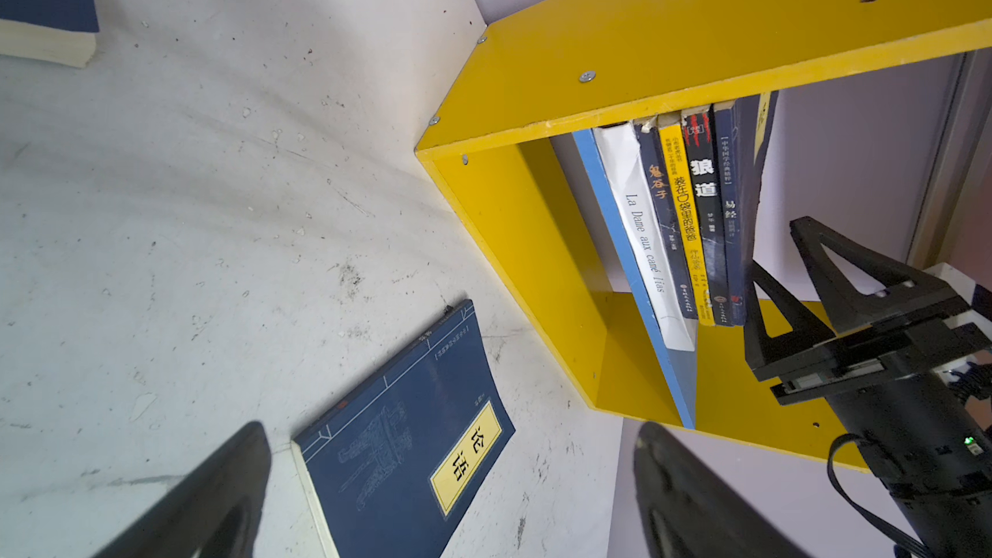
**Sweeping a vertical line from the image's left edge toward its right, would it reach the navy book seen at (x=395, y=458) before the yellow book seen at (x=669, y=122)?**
yes

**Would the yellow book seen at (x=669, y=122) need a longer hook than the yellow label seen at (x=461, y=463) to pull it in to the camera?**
no

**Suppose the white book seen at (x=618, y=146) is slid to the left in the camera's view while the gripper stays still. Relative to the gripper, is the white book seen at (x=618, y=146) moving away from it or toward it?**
toward it

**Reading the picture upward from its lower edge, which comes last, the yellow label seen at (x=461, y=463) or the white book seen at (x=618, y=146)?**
the white book

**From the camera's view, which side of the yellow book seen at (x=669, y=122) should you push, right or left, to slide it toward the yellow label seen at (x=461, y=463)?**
right

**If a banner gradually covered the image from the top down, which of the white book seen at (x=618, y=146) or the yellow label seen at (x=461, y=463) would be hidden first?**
the white book

